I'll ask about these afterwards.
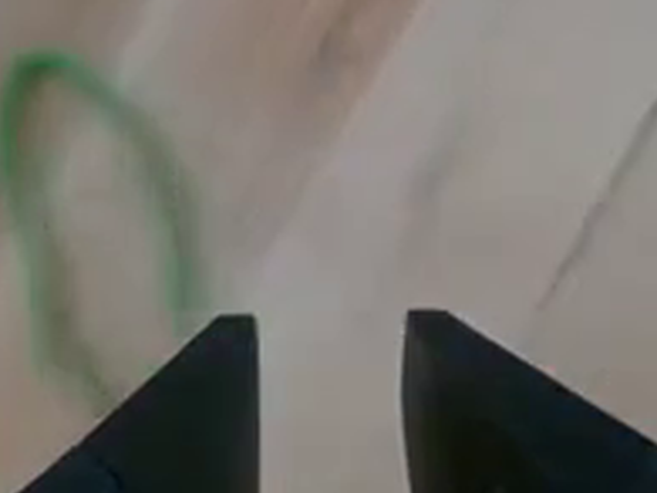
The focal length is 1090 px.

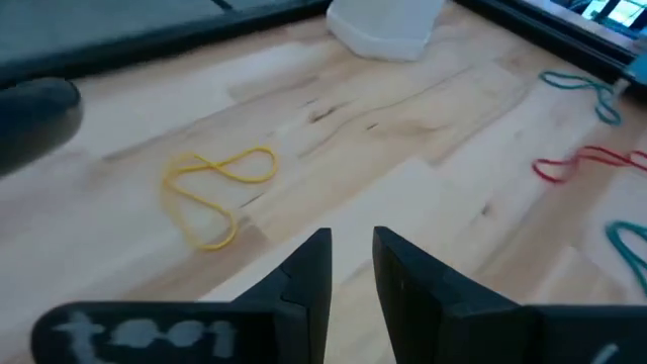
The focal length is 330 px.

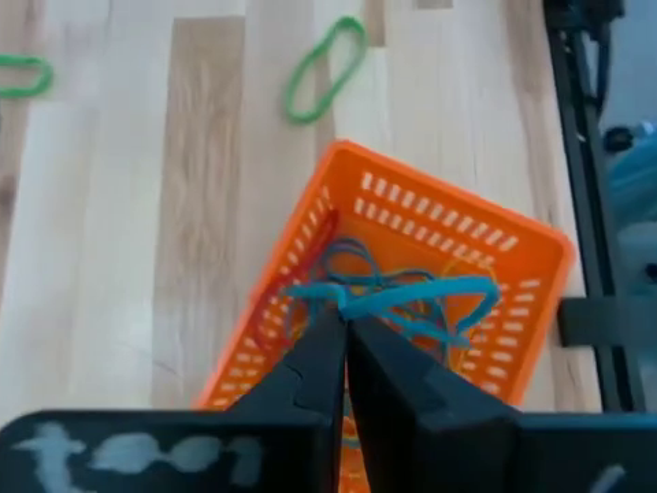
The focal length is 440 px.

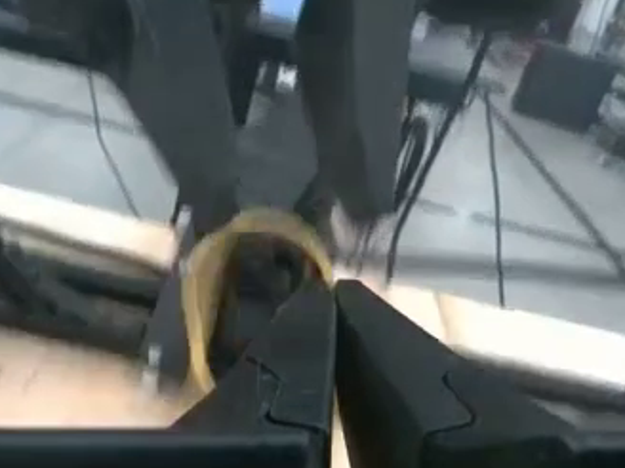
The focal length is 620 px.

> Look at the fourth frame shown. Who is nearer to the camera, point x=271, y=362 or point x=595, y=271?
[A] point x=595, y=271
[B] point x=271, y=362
B
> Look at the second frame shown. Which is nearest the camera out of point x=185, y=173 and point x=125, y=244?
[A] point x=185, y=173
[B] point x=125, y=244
B
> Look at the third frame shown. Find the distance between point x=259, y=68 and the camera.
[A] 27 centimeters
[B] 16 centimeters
A
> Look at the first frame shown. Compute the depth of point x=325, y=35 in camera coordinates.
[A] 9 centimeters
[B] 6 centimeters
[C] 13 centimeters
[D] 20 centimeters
D
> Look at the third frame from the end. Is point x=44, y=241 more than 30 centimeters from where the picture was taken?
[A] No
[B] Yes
A
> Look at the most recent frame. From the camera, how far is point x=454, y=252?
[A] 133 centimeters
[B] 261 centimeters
B
